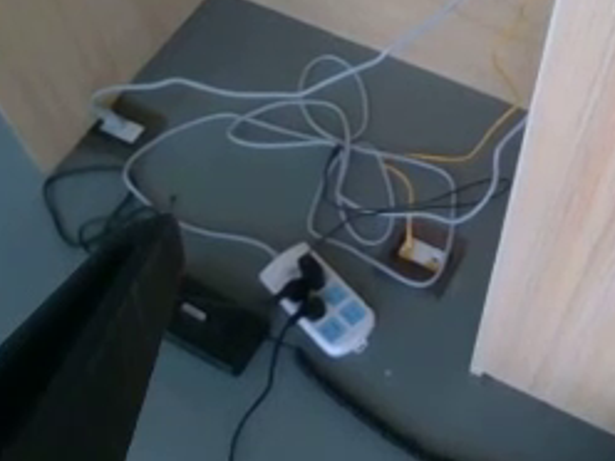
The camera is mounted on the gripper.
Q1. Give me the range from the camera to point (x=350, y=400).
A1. 102 cm

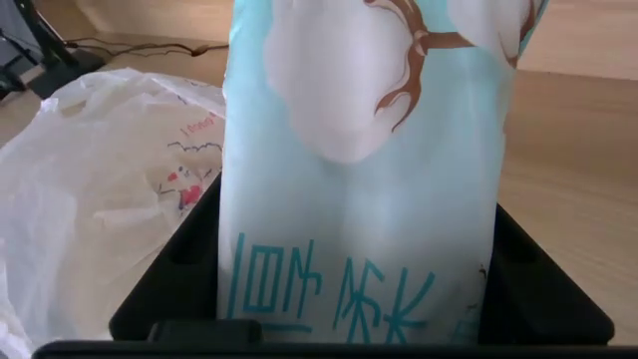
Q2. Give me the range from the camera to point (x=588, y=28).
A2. 31 cm

